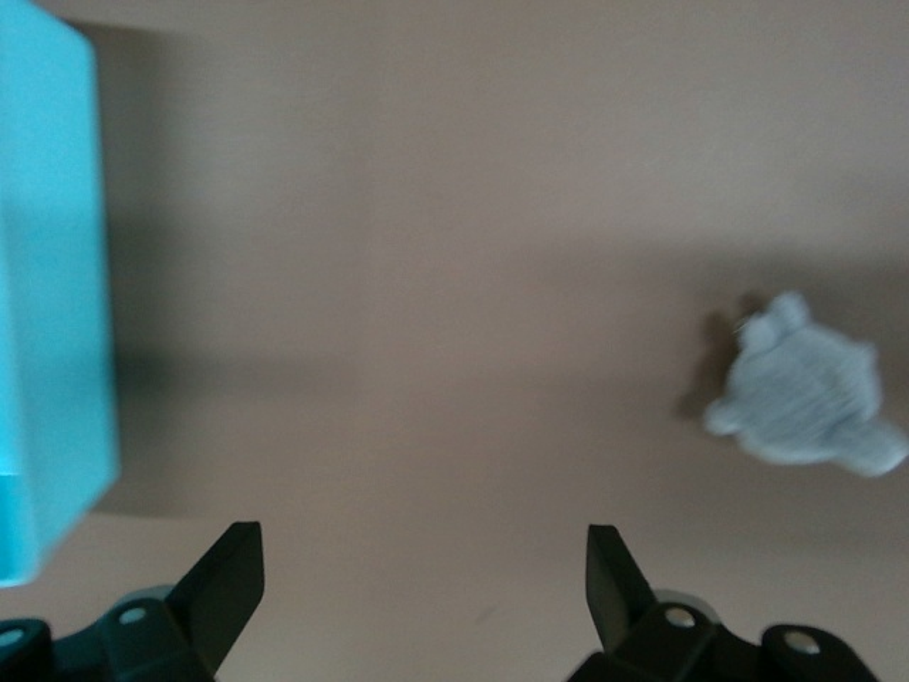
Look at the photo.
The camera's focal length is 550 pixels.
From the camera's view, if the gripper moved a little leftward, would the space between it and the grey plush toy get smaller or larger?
Larger
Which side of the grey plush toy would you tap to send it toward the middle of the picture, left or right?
Right
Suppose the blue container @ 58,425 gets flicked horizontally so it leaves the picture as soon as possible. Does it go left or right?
Left
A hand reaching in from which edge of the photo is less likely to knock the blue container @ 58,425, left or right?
Right
